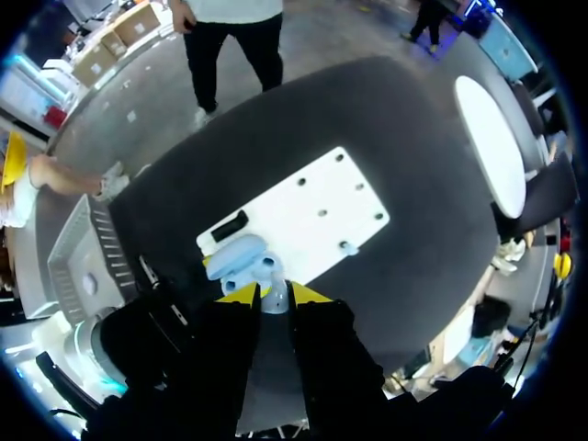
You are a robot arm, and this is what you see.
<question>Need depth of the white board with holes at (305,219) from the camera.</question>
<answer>Close to 12.0 inches.</answer>
